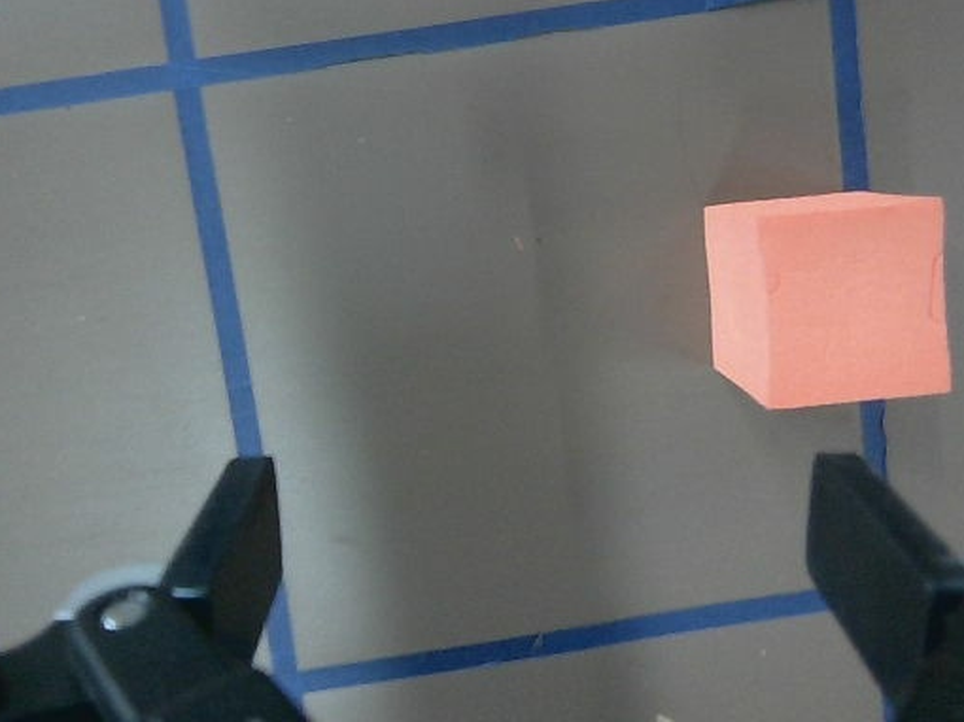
fingertips to the orange block at column 826, row 282 under 200mm?
A: Yes
B: No
A: Yes

